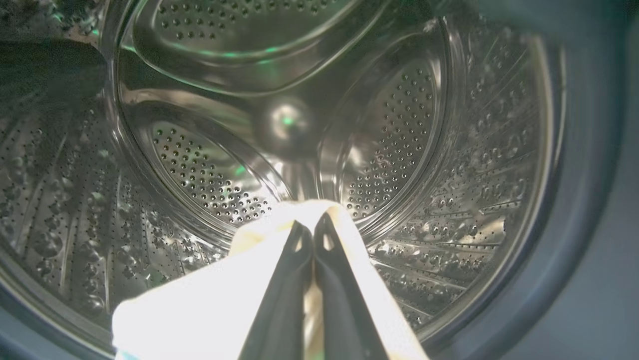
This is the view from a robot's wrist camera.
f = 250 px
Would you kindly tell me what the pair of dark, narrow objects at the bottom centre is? They appear to be the two fingers of the gripper.
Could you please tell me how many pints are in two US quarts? Four pints
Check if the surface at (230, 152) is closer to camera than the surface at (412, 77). no
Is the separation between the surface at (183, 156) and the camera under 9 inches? no
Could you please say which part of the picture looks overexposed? The pale item near the bottom
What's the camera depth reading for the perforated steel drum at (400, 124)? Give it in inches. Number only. 14.2
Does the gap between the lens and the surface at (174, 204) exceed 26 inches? no
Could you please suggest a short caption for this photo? Gripper reaching inside a washing machine
